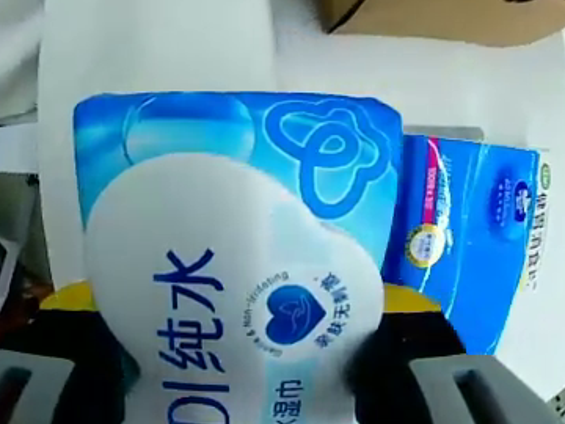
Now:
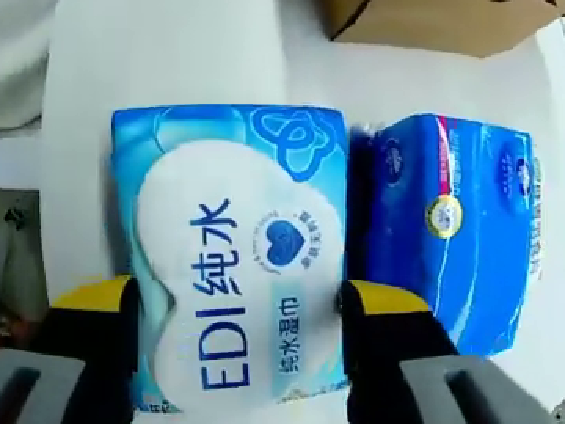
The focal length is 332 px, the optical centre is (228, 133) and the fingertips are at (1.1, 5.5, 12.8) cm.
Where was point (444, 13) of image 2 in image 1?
[454, 11]
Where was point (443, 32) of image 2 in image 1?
[453, 27]
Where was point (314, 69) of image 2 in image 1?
[309, 64]
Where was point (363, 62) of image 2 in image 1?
[365, 53]
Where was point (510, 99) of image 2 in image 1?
[526, 94]
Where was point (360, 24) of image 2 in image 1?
[356, 21]
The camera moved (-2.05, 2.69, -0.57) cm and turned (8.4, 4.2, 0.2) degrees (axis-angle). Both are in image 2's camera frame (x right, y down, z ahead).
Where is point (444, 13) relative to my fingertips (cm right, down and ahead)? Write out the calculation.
In image 1: (454, 11)
Lens distortion: significant, but it mostly cancels in the depth
Corrected for the turn = (454, 11) rotated by (-8.4, -4.2, -0.2) degrees = (412, 67)
Parallax in y = 67 - 13 = 54 px
Pixels from centre = 67 - 133 = -66 px
Depth = (focal length * move down - pixels from centre * move ahead) / parallax = (332 * 2.69 - (-66) * (-0.57)) / 54 = (893.08 - 37.62) / 54 = 855.46 / 54 = 15.8 cm
Right of the camera: about 12.9 cm
Down from the camera: about -7.2 cm
Offset = (right, down, depth) - fingertips = (12.9, -7.2, 15.8) - (1.1, 5.5, 12.8) = (11.8, -12.7, 3.0) cm
Between the fingers? no
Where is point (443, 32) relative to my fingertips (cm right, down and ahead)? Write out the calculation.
In image 1: (453, 27)
Lens distortion: significant, but it mostly cancels in the depth
Corrected for the turn = (453, 27) rotated by (-8.4, -4.2, -0.2) degrees = (412, 81)
Parallax in y = 81 - 32 = 49 px
Pixels from centre = 81 - 133 = -52 px
Depth = (focal length * move down - pixels from centre * move ahead) / parallax = (332 * 2.69 - (-52) * (-0.57)) / 49 = (893.08 - 29.64) / 49 = 863.44 / 49 = 17.6 cm
Right of the camera: about 14.0 cm
Down from the camera: about -6.6 cm
Offset = (right, down, depth) - fingertips = (14.0, -6.6, 17.6) - (1.1, 5.5, 12.8) = (12.9, -12.1, 4.8) cm
Between the fingers? no
